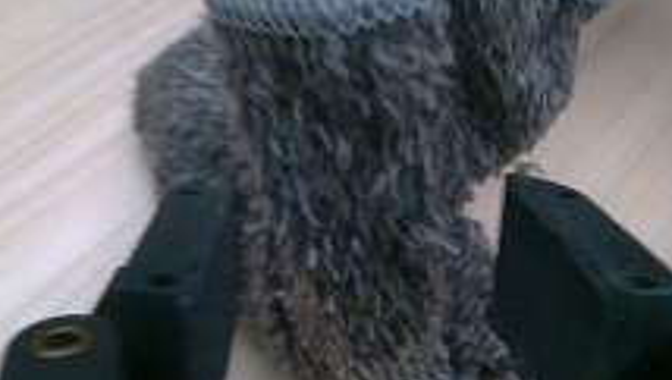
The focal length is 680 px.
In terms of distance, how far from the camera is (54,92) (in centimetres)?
22.0

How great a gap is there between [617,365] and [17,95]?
201mm

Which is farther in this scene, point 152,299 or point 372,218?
point 372,218

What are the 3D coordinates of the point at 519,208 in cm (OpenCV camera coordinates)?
(2.5, 0.3, 9.6)

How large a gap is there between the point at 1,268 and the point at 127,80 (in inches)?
3.02

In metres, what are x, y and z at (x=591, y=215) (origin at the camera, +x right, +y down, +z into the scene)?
(0.034, 0.003, 0.091)

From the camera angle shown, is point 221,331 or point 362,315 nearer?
point 221,331

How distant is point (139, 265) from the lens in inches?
3.10

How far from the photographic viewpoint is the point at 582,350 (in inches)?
3.15

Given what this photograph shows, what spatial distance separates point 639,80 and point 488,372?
0.147 m

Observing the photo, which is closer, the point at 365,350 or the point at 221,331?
the point at 221,331

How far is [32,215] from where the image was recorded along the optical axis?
193 millimetres

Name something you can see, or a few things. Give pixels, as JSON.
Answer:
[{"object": "grey fuzzy sock", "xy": [375, 149]}]

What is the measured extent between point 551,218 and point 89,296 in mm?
133

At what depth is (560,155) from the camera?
0.235 metres

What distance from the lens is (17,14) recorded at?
0.238 metres

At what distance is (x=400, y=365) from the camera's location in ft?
0.485

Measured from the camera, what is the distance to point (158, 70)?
0.204 m
